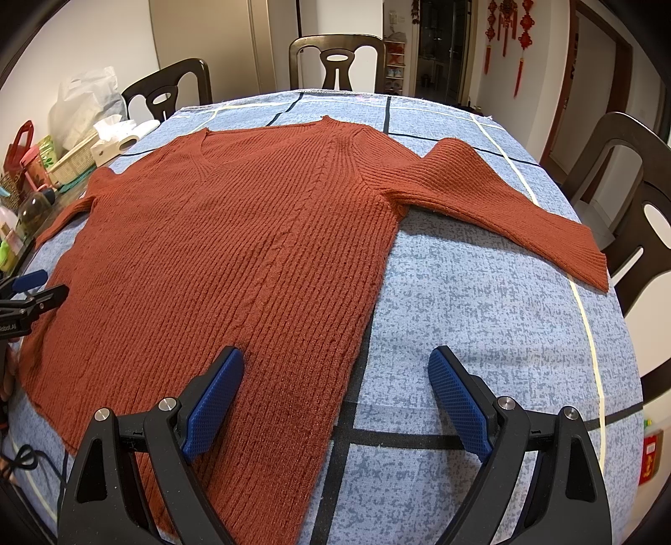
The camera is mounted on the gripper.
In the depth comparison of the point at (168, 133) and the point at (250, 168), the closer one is the point at (250, 168).
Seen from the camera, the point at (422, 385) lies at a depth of 10.4 cm.
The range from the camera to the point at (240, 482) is 7.6 cm.
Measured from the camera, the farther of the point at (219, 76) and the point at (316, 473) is the point at (219, 76).
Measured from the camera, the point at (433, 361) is 10.4 cm away.
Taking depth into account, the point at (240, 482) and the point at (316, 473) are 3.2 cm apart.
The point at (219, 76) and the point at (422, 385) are 128.6 cm apart.
